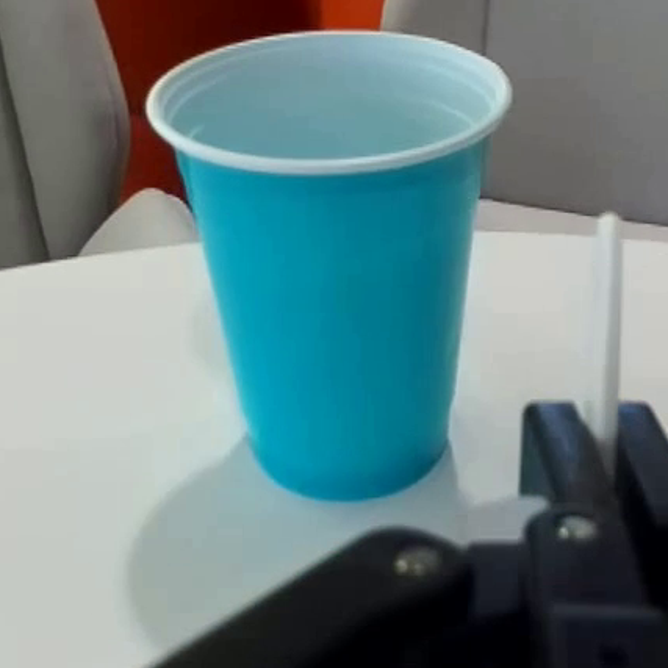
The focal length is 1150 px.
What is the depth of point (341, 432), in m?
0.328
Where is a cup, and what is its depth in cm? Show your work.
Position in the image: (329, 125)
Opposite edges: (306, 33), (439, 455)
Size in pixels = √((439 − 306)² + (455 − 33)²) = 442 px
Actual size ≈ 13.2 cm
Depth = focal length × actual size / size in pixels = 1150 × 13.2 / 442 = 34.3 cm
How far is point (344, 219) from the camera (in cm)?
27.8
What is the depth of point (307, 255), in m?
0.286
